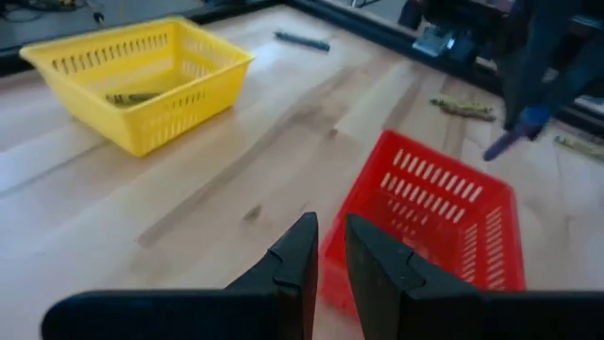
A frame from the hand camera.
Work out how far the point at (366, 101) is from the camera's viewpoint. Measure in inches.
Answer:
I'd estimate 16.1 in.
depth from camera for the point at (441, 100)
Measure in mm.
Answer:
Depth: 452 mm.
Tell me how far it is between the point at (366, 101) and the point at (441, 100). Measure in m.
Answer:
Roughly 0.127 m.
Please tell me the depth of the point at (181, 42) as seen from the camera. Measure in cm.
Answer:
I'd say 33.2 cm.
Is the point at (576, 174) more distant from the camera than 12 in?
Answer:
Yes.
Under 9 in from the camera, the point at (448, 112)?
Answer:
No.
